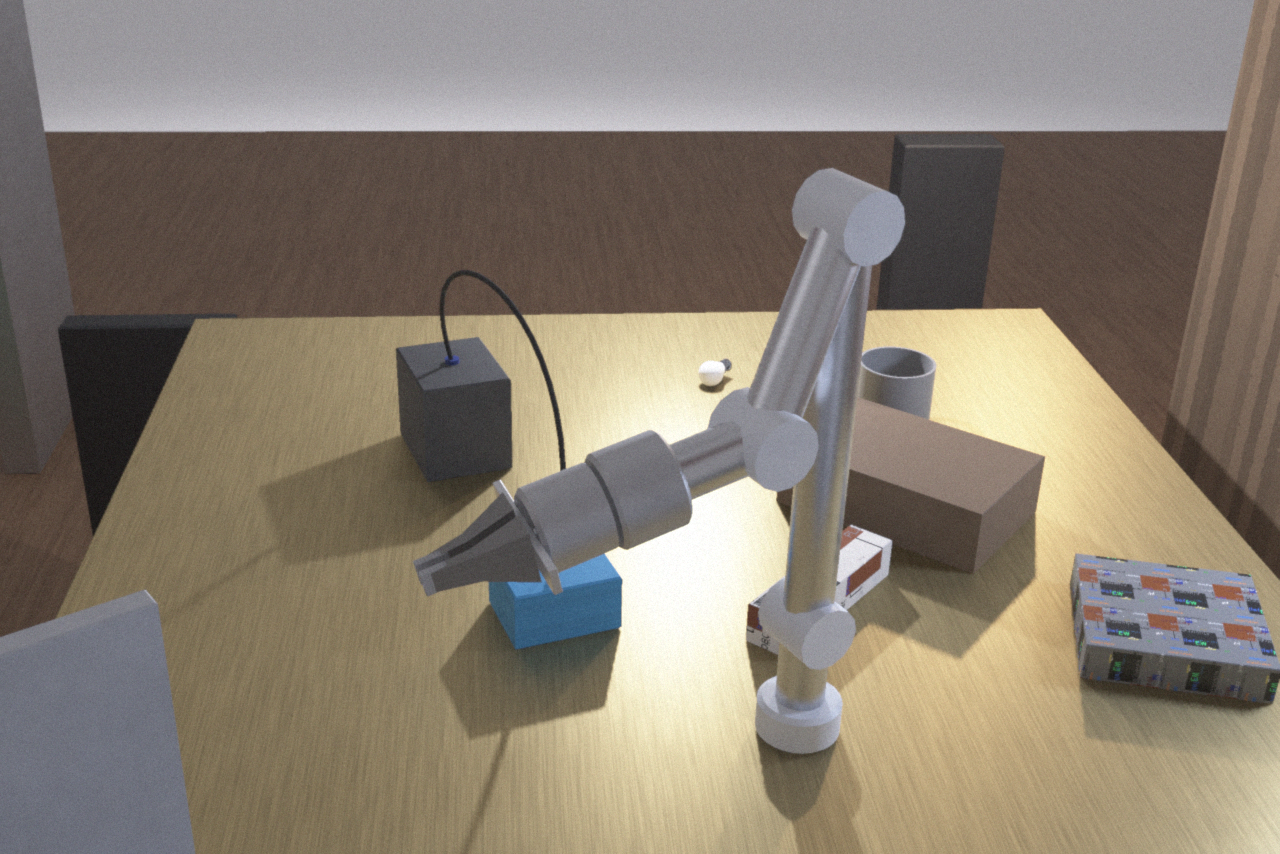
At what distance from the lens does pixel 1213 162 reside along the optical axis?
18.770 ft

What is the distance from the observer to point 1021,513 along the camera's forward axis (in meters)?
1.505

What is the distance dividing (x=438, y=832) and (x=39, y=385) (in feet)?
8.265

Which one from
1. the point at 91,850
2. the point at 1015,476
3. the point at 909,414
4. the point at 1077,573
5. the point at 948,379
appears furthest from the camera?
the point at 948,379

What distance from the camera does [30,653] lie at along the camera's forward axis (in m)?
0.603

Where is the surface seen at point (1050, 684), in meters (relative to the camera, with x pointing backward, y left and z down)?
(-1.277, -0.360, 0.226)

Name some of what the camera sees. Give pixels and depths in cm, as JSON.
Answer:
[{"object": "bulb", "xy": [714, 371], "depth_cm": 178.9}]

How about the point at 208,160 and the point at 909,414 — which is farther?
the point at 208,160

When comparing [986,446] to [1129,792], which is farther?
[986,446]

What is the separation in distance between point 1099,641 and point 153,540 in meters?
0.910

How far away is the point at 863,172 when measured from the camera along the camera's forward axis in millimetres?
5487

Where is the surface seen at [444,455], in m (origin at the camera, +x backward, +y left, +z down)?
(-1.563, 0.210, 0.031)

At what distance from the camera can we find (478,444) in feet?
5.161

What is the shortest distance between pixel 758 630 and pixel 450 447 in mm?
431

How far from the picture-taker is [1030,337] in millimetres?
1969

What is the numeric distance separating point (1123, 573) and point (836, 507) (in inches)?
16.60

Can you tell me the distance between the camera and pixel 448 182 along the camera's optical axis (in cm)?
525.3

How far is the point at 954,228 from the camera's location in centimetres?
311.0
